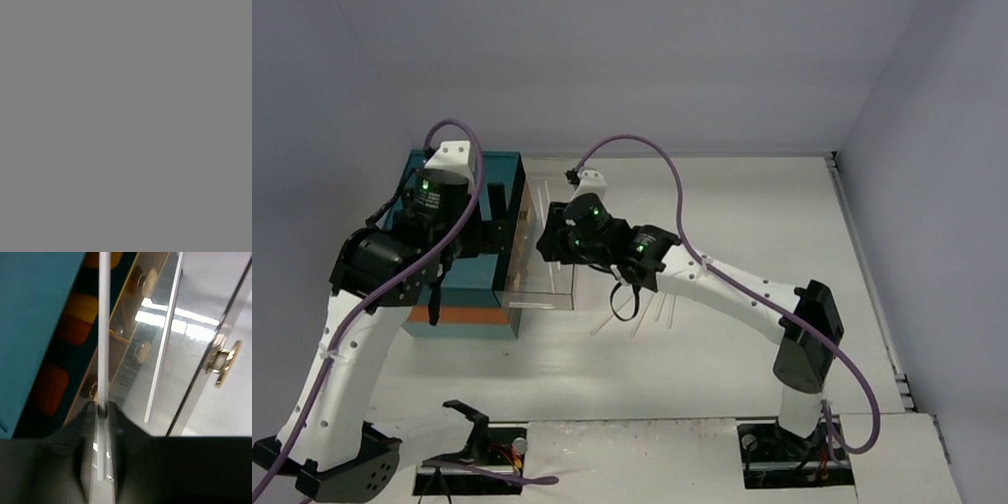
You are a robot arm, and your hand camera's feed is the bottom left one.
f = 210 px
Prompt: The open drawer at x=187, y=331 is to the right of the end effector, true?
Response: Yes.

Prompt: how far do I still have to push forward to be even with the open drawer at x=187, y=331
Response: That'd be 21.7 centimetres.

